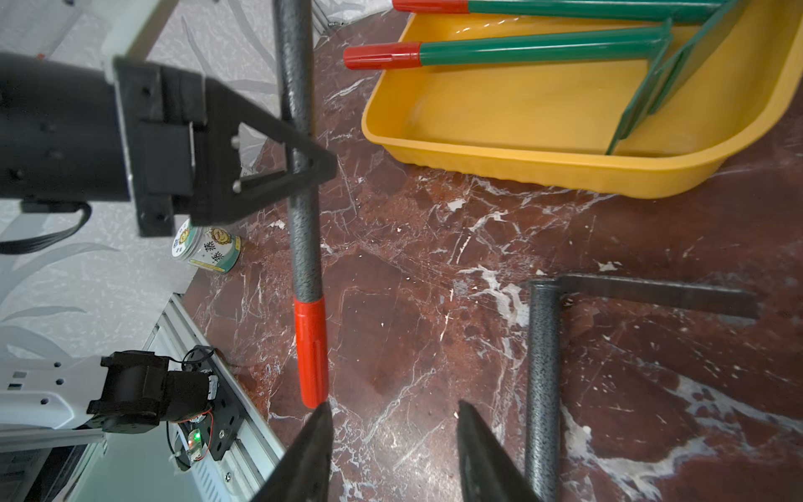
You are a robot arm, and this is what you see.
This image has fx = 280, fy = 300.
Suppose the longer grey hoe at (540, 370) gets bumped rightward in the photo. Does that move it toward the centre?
no
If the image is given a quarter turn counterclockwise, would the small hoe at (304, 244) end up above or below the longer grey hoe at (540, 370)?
below
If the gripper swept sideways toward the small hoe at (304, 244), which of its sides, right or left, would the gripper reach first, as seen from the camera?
right
